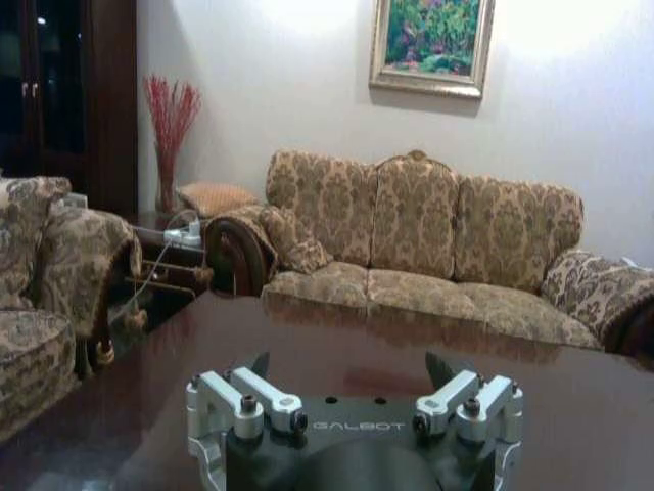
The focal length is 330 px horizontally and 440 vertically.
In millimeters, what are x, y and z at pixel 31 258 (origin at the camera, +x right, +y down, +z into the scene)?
(-1015, 25, 1128)

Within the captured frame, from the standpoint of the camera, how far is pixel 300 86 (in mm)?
2450

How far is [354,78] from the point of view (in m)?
2.399

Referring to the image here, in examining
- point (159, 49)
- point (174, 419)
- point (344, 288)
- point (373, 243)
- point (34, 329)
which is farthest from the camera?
point (159, 49)

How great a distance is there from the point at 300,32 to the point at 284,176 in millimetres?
843

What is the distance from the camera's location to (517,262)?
2.035 metres

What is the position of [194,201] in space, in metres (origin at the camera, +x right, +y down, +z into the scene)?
(-0.848, -0.225, 2.094)

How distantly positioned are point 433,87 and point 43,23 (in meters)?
2.627

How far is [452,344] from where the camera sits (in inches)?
42.24

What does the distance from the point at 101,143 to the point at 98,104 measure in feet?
0.634

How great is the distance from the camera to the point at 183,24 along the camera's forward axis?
250.0 centimetres

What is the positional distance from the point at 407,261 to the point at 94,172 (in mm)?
2167

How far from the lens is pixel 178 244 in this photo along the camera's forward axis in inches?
72.52

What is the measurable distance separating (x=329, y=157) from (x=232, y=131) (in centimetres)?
83.3

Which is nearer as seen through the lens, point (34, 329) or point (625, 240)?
point (34, 329)

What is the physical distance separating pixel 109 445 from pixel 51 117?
2.493 m

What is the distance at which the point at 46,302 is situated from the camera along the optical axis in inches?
45.41

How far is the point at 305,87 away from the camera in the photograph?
2.447 meters

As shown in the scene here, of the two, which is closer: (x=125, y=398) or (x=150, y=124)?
(x=125, y=398)

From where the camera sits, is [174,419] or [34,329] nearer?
[174,419]

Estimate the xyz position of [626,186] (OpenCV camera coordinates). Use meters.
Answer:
(2.058, -0.319, 2.262)

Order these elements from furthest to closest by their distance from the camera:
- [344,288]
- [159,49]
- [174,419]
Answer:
[159,49]
[344,288]
[174,419]

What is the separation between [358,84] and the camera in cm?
240.1
